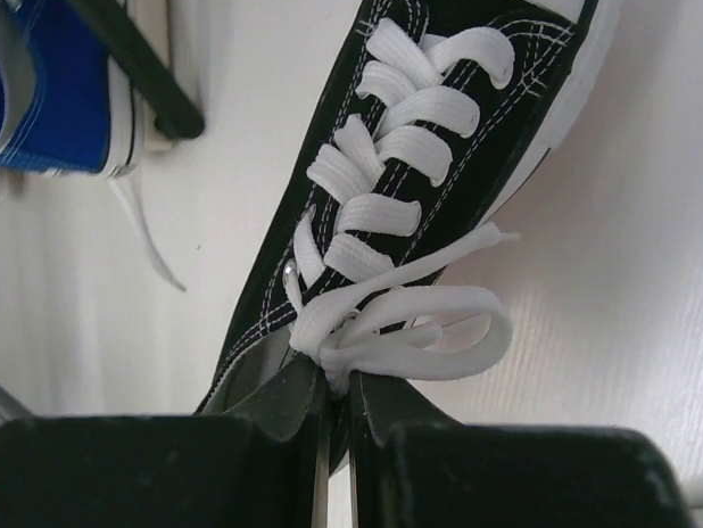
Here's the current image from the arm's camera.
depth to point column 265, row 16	290 mm
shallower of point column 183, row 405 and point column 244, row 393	Point column 244, row 393
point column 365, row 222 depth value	122 mm
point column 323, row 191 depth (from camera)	132 mm
